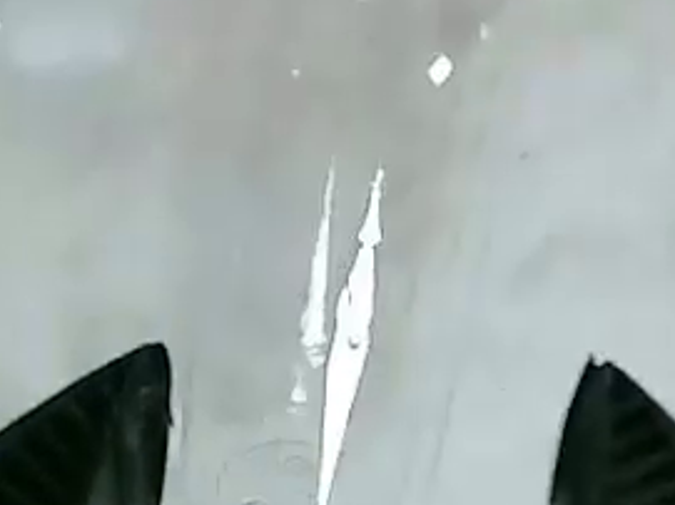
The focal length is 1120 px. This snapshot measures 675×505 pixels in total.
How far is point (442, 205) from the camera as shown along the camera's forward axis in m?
0.187

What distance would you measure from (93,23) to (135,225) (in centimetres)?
3.4

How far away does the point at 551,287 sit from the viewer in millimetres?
194

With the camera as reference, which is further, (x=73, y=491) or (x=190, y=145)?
(x=190, y=145)

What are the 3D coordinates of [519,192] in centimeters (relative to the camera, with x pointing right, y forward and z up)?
(3.0, 18.7, 1.0)

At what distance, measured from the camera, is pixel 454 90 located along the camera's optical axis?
179 mm

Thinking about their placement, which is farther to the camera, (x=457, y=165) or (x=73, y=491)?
(x=457, y=165)

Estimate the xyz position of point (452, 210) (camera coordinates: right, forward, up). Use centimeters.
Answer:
(1.9, 18.7, 0.7)

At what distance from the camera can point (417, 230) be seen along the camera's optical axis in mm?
189

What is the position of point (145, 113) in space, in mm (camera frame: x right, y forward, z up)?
(-31, 178, 22)

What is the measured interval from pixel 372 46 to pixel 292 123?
17 millimetres

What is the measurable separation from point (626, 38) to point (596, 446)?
8.2cm

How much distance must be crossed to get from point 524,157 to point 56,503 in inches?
4.11

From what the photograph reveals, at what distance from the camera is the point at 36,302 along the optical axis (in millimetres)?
190

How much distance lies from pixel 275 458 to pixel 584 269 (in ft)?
0.212

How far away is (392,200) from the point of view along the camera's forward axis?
0.611 feet

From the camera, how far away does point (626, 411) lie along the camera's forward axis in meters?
0.125

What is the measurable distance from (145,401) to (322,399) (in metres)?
0.076

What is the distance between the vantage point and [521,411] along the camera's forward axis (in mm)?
204

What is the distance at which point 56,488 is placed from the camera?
0.109 metres

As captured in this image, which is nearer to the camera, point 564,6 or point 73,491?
point 73,491
